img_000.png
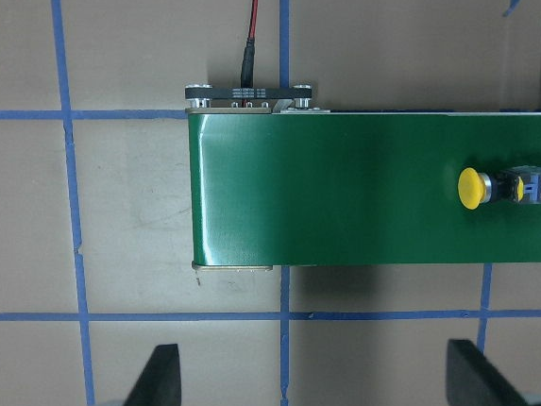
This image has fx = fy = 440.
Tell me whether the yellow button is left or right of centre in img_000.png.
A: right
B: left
A
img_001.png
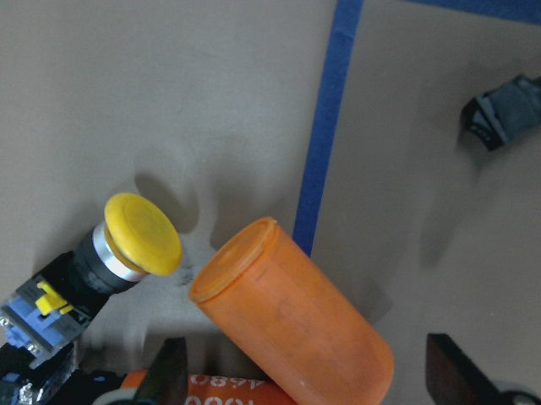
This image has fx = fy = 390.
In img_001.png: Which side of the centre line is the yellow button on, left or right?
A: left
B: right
A
